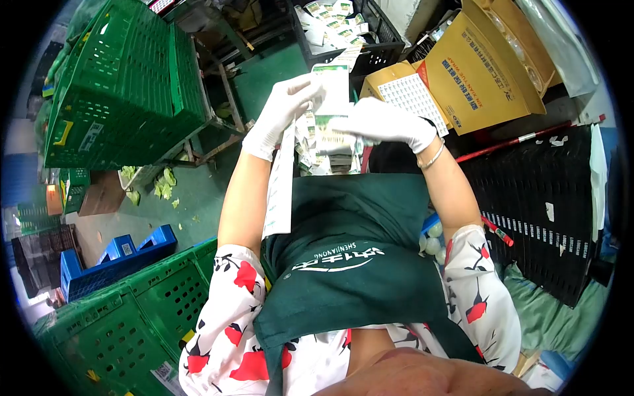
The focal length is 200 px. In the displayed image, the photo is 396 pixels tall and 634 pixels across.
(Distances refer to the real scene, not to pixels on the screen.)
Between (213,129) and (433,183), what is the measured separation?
127.9 cm

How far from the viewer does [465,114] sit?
1.760 feet

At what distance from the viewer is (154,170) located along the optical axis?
116.4 centimetres

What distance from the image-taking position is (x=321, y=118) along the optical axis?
12.07 inches

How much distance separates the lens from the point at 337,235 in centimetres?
41.7

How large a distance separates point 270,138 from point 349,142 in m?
0.12

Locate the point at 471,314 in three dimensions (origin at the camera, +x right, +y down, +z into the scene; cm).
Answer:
(18.4, 13.7, 15.1)

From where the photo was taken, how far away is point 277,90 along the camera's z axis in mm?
282

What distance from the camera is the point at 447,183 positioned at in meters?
0.27

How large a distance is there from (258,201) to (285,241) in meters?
0.22

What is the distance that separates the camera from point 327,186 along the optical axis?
0.51 meters

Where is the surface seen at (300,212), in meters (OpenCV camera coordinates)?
(-0.031, 0.040, 0.513)

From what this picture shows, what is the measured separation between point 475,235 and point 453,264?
0.231ft

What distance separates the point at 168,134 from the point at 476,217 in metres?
0.92

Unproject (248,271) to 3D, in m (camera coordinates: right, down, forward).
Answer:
(-0.096, 0.110, 0.275)

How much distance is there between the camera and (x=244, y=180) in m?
0.32

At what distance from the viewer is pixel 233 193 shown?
323mm

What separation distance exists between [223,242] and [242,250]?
1.65 inches
